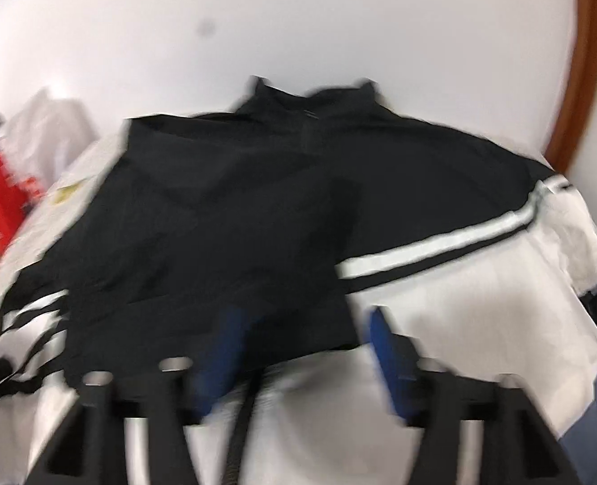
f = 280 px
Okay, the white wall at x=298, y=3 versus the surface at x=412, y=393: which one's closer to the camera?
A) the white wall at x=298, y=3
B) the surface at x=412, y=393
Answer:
B
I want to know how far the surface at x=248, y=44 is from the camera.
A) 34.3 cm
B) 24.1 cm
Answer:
A
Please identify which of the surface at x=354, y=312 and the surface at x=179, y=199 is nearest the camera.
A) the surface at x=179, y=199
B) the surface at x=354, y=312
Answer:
B
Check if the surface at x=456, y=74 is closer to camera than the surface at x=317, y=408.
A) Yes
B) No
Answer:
B
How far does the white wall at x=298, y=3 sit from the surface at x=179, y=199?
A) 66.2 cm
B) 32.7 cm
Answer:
B
